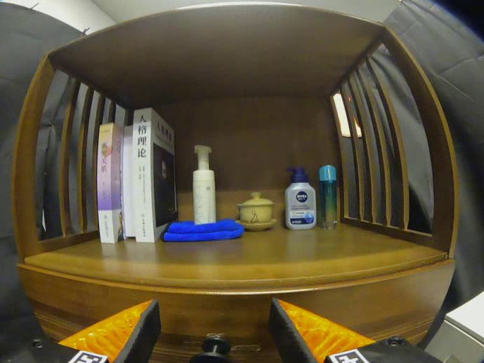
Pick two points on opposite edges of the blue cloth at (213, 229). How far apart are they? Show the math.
Physical size: about 13.3 cm
Opposite edges: (164, 232), (243, 228)
Apparent size = sqrt((243 - 164)^2 + (232 - 228)^2) = 79 px
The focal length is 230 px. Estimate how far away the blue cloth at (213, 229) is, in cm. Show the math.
Depth = focal length * physical size / apparent size = 230 * 13.3 / 79 = 38.7 cm
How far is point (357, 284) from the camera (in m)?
0.17
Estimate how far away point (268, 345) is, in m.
0.18
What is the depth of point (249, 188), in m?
0.54
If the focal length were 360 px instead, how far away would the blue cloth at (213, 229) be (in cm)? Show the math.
Depth = focal length * physical size / apparent size = 360 * 13.3 / 79 = 60.6 cm
